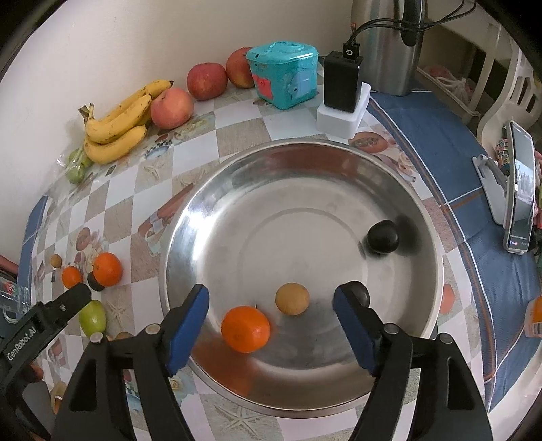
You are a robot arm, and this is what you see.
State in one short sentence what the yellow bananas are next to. The bananas are next to a reddish round fruit.
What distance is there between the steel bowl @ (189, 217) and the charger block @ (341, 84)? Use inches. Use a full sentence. Taking depth into account, the steel bowl @ (189, 217) and the charger block @ (341, 84) are 8.0 inches apart.
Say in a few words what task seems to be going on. sorting fruit into a bowl
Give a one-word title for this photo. Fruit
